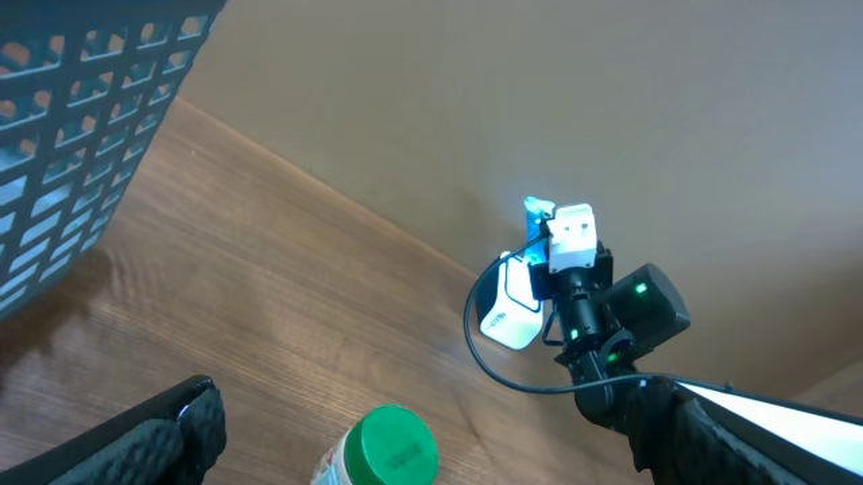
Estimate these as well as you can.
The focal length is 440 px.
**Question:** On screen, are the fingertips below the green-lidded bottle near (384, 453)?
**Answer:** No.

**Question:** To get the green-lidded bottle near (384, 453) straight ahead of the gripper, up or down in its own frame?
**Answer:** Down.

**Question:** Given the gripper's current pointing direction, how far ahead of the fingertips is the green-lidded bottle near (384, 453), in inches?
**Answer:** About 2.9 inches.

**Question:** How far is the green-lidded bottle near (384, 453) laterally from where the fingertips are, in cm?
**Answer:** Left by 2.2 centimetres.

